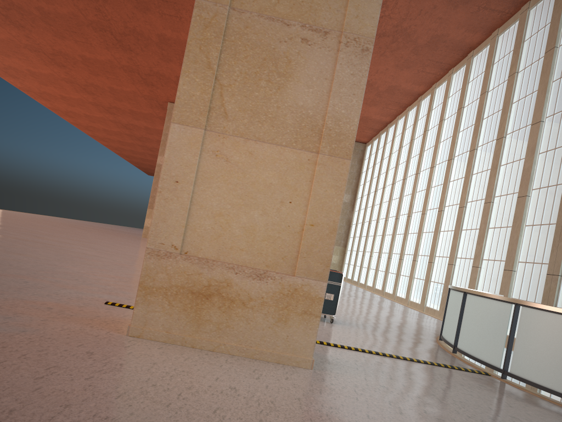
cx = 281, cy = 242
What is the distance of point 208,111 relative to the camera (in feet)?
26.1

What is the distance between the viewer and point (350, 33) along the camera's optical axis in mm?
8073

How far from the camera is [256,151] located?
26.3ft

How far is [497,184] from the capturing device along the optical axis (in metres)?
25.6

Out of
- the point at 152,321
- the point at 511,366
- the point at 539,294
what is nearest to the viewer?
the point at 152,321

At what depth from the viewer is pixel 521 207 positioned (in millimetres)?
22536

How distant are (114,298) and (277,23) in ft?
22.7

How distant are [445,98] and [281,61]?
103 feet

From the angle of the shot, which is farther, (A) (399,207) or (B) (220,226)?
(A) (399,207)

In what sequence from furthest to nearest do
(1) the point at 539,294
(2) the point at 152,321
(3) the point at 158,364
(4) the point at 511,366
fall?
(1) the point at 539,294 → (4) the point at 511,366 → (2) the point at 152,321 → (3) the point at 158,364

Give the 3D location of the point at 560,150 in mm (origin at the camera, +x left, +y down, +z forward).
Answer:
(-11879, -3906, 20631)

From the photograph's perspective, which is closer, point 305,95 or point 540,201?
point 305,95

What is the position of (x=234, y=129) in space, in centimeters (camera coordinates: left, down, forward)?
(76, -185, 799)

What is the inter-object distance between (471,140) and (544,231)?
11108mm

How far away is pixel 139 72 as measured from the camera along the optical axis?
51311 mm

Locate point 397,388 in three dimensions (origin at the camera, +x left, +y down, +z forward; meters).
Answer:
(-1.88, 2.35, 7.87)

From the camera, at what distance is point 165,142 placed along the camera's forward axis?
6121 centimetres

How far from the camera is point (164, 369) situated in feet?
20.9

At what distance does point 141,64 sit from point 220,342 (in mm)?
46828

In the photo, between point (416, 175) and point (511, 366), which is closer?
point (511, 366)

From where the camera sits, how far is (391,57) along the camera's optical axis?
36.0m

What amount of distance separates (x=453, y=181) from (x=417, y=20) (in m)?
10.2

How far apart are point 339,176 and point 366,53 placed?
2.11m
